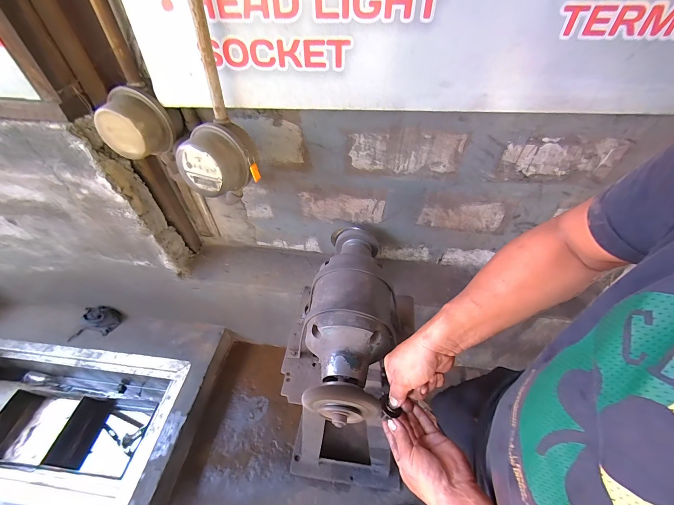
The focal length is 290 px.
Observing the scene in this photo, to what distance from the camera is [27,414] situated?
133.7cm

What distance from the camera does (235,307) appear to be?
1284mm

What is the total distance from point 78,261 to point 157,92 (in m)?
0.85

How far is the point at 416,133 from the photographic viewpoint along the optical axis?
80.8 centimetres

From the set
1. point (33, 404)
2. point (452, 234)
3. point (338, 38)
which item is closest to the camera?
point (338, 38)

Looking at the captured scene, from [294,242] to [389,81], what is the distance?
0.70 meters

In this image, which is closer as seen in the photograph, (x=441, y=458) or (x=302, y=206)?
(x=441, y=458)

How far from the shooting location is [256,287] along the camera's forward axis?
1144 mm

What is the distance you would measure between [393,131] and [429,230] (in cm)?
39.0

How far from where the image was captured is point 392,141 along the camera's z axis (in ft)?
2.76

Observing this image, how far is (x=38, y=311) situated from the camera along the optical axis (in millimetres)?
1452

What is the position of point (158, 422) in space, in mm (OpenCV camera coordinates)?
(-710, 675, 1155)

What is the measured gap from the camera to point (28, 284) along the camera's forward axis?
1.36 m

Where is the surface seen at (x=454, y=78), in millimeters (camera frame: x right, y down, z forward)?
(265, -392, 655)

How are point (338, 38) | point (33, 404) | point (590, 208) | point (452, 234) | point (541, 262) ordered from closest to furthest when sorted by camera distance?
point (590, 208) → point (541, 262) → point (338, 38) → point (452, 234) → point (33, 404)

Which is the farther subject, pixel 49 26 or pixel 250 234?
pixel 250 234

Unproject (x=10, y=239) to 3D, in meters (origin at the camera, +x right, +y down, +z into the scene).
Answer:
(-1.253, -0.052, 1.117)

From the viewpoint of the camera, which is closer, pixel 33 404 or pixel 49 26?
pixel 49 26

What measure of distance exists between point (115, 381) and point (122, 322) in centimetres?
28.9

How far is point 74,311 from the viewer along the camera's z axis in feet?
4.71

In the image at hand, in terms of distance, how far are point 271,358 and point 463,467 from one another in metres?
1.19

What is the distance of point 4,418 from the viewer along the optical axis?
128.6 centimetres

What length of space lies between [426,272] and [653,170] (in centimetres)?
88.4
